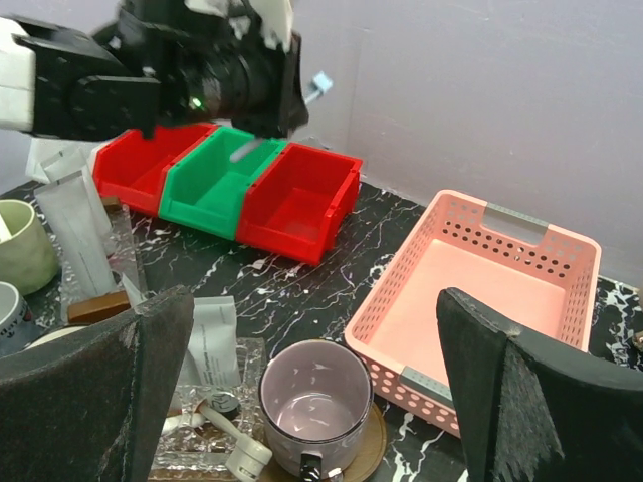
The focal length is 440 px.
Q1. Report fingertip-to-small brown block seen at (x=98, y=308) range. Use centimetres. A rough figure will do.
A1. 36 cm

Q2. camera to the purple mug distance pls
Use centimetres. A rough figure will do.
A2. 39 cm

